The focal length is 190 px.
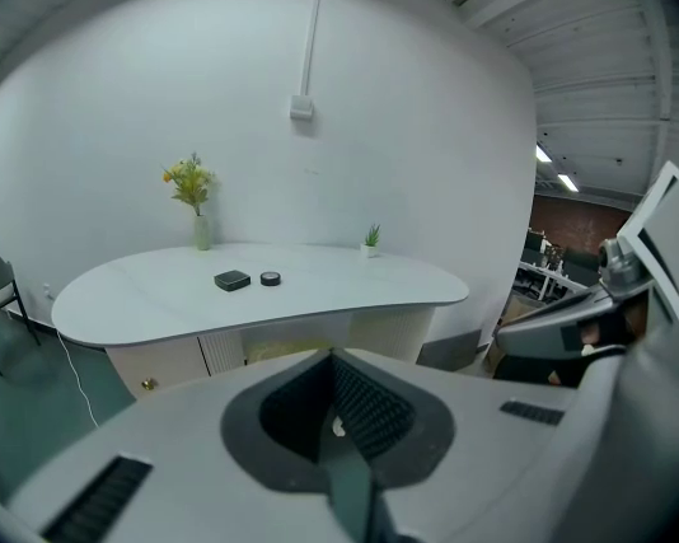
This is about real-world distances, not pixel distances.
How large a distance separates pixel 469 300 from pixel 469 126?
3.648ft

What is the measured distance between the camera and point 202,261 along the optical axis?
51.3 centimetres

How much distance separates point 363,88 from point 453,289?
84.9 cm

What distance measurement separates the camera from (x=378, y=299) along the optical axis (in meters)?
0.432

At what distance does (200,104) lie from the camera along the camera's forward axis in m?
0.468

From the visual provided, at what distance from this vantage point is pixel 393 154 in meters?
0.750

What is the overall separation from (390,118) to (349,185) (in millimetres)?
361

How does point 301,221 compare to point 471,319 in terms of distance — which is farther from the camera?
point 471,319

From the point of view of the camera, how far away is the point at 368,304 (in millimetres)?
409

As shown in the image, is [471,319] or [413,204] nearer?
[413,204]

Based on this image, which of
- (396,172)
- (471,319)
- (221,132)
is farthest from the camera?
(471,319)

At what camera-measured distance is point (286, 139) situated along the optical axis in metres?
0.622

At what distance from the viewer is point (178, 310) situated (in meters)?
0.293

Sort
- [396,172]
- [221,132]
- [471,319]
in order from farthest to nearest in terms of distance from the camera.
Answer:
[471,319] → [396,172] → [221,132]

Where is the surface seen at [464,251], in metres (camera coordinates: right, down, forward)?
(0.764, -0.116, 1.059)

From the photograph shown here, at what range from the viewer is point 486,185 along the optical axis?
936mm

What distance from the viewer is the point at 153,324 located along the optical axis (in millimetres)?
244

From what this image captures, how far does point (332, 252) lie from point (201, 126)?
71.7 cm

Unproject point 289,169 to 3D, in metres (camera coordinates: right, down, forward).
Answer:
(-0.194, -0.398, 0.673)

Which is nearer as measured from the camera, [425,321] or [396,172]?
[425,321]

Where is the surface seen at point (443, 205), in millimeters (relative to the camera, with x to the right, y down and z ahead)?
(544, -338, 906)

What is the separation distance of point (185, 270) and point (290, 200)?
0.463 m

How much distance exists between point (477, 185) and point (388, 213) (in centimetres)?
62.0
